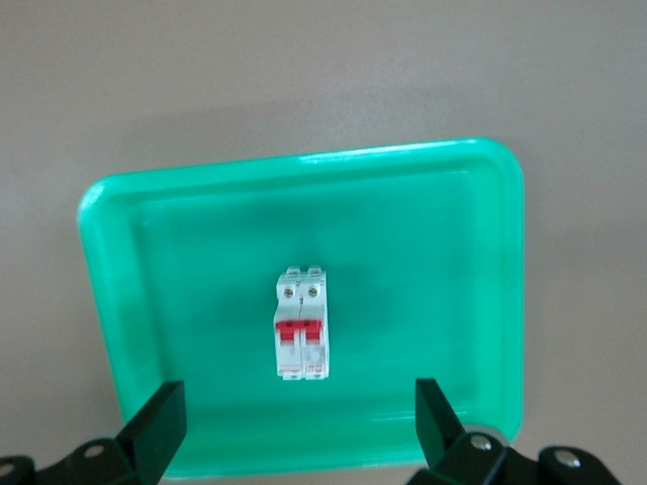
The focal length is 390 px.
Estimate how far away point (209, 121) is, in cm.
30.0
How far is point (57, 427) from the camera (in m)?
0.360
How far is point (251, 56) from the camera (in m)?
0.290
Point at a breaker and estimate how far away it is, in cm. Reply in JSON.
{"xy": [302, 336], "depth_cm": 27.3}
